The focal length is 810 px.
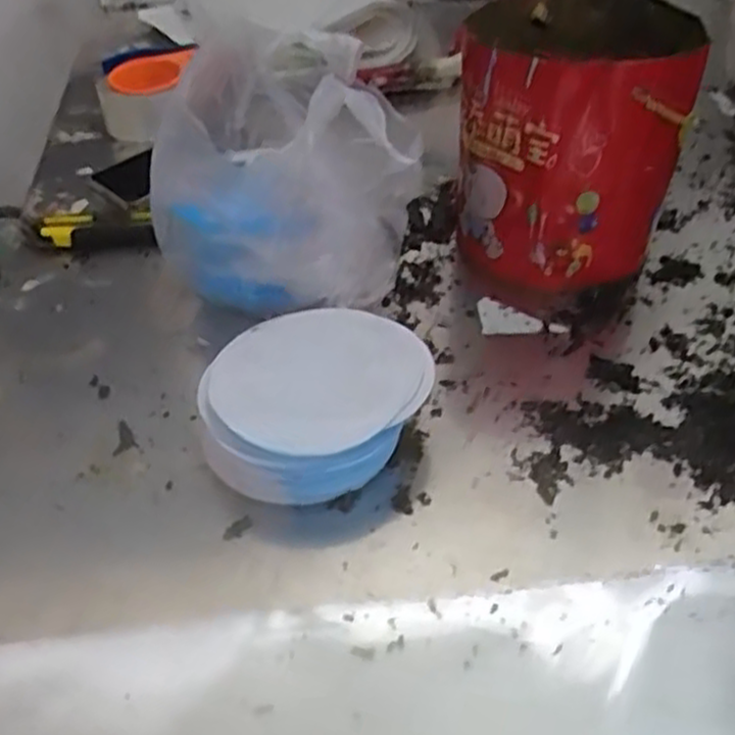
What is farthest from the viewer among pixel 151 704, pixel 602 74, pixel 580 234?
pixel 580 234

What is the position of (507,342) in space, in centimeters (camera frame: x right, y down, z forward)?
(10.4, -1.9, 60.4)

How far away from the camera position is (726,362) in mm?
581

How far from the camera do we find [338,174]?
0.53 m

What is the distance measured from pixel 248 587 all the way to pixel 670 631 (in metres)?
0.22

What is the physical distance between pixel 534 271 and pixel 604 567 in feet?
0.85

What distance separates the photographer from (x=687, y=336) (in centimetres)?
60.3

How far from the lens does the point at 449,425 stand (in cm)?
53.8

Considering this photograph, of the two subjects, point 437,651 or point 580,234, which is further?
point 580,234

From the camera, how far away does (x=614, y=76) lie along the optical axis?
0.53 meters

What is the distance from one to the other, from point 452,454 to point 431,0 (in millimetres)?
813

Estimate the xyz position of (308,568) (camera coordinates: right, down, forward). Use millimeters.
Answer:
(-33, 112, 455)

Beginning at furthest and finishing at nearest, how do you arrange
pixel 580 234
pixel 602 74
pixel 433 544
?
pixel 580 234 > pixel 602 74 > pixel 433 544

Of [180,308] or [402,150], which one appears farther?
[180,308]

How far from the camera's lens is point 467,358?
58.6 cm

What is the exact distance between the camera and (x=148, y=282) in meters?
0.66

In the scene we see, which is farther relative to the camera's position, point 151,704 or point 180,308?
point 180,308

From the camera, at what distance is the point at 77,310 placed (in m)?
0.63

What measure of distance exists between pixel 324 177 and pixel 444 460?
201 millimetres

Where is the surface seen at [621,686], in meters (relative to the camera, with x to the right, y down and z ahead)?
(0.124, 0.156, 0.400)

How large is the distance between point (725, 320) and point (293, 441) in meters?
0.35

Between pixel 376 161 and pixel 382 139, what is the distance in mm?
20

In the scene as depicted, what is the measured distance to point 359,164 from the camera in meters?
0.52
